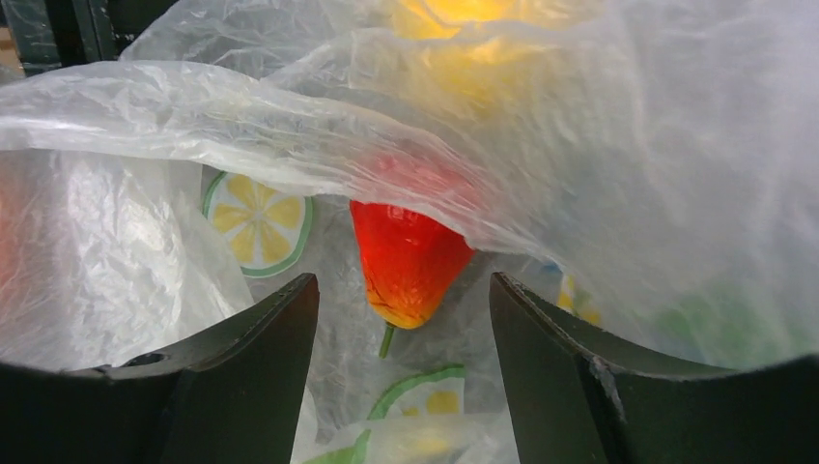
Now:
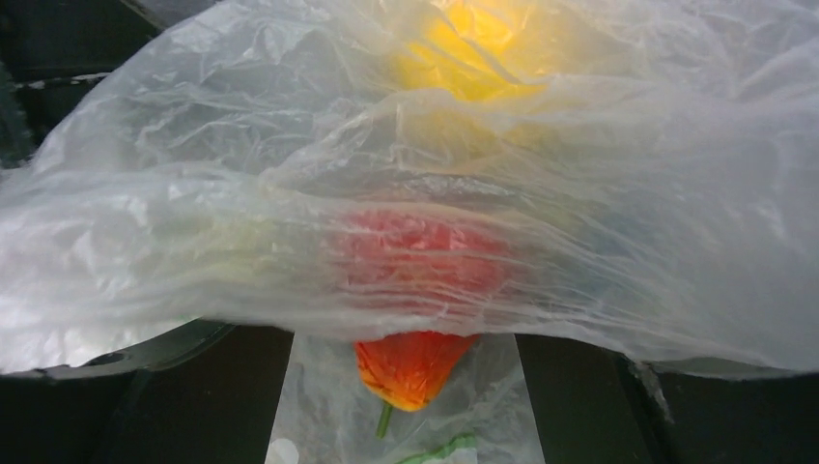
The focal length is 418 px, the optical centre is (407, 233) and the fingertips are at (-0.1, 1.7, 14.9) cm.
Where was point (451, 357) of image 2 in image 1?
[444, 279]
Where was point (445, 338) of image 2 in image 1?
[436, 257]
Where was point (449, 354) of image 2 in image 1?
[442, 276]
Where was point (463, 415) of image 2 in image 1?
[454, 340]
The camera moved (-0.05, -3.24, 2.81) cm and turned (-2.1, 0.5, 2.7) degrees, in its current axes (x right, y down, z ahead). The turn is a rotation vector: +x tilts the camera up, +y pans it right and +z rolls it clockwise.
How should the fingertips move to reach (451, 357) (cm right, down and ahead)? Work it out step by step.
Same point in image 1: (444, 279)
Lens distortion: small
With the camera's turn undone = (444, 279) rotated by (2.1, -0.5, -2.7) degrees = (442, 262)
Shift in y = 262 - 357 = -95 px
Pixels from centre = 262 - 233 = 29 px
Depth = (focal length * move down - pixels from centre * move ahead) / shift = (418 * (-3.24) - 29 * 2.81) / (-95) = (-1354.32 - 81.49) / (-95) = -1435.81 / (-95) = 15.1 cm
Right of the camera = (x - centre x) * depth / focal length = (451 - 407) * 15.1 / 418 = 1.6 cm
Down from the camera = (y - centre y) * depth / focal length = (357 - 233) * 15.1 / 418 = 4.5 cm
Offset = (right, down, depth) - fingertips = (1.6, 4.5, 15.1) - (-0.1, 1.7, 14.9) = (1.7, 2.8, 0.2) cm
If I closed now, would that point be between the fingertips? no
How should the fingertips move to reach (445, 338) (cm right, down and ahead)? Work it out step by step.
Same point in image 1: (436, 257)
Lens distortion: small
With the camera's turn undone = (436, 257) rotated by (2.1, -0.5, -2.7) degrees = (433, 240)
Shift in y = 240 - 338 = -98 px
Pixels from centre = 240 - 233 = 7 px
Depth = (focal length * move down - pixels from centre * move ahead) / shift = (418 * (-3.24) - 7 * 2.81) / (-98) = (-1354.32 - 19.67) / (-98) = -1373.99 / (-98) = 14.0 cm
Right of the camera = (x - centre x) * depth / focal length = (445 - 407) * 14.0 / 418 = 1.3 cm
Down from the camera = (y - centre y) * depth / focal length = (338 - 233) * 14.0 / 418 = 3.5 cm
Offset = (right, down, depth) - fingertips = (1.3, 3.5, 14.0) - (-0.1, 1.7, 14.9) = (1.4, 1.8, -0.9) cm
If I closed now, would that point be between the fingertips? yes
